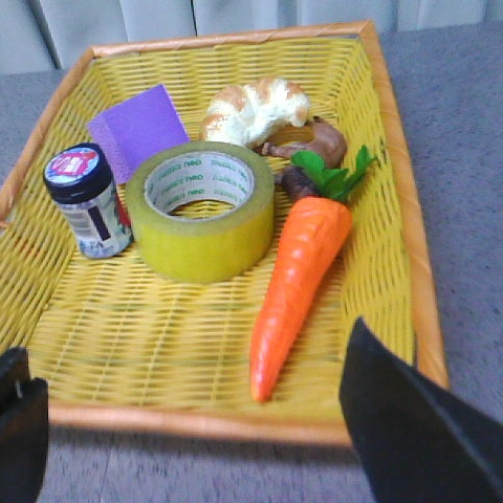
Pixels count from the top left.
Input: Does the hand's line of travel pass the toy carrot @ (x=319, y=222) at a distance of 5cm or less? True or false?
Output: false
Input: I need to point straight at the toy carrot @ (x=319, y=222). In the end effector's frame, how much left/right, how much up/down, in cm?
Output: 8.6cm right / 3.6cm down
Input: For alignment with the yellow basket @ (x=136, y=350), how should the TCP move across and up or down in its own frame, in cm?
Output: 3.3cm left / 11.8cm down
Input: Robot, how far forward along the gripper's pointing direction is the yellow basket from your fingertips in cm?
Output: about 19.7cm
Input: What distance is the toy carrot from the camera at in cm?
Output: about 33.4cm
